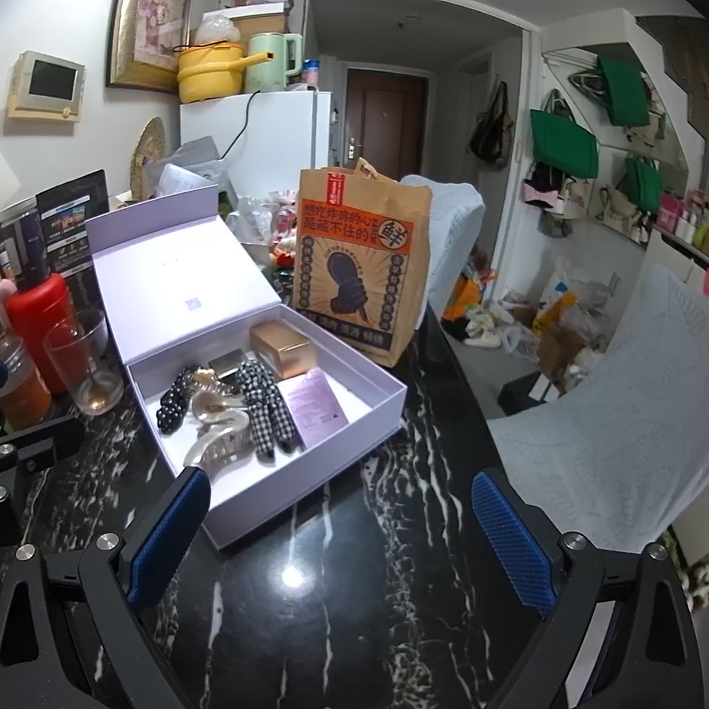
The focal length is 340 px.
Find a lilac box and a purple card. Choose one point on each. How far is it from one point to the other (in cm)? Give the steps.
Lilac box: pixel (183, 291), depth ~ 39.5 cm
Purple card: pixel (316, 412), depth ~ 32.2 cm
Offset across the image ~ 23.2 cm
Depth offset = 39.5 - 32.2 = 7.3 cm
Distance = sqrt(offset across the image**2 + depth offset**2) = sqrt(23.2**2 + 7.3**2) = 24.3 cm
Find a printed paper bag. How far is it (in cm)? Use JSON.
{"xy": [362, 245], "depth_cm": 36.0}
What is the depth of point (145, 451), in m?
0.306
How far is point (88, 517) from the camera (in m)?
0.233
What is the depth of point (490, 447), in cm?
33.5
